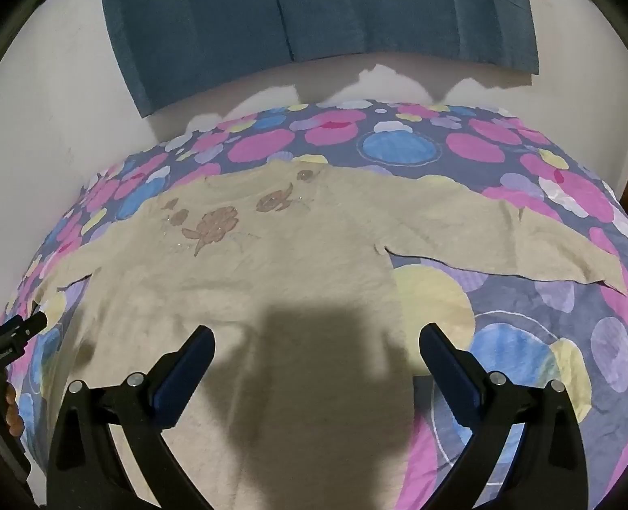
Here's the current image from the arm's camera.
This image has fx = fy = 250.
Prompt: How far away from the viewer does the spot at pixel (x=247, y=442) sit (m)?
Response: 0.116m

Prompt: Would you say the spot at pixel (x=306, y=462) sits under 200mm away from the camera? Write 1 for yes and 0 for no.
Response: 1

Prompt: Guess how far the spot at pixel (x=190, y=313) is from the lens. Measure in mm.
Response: 182mm

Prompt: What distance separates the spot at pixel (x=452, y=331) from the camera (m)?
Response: 0.152m

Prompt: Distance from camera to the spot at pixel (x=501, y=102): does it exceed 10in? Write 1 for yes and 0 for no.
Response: 1

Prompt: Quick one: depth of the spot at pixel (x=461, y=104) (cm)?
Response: 63.5cm

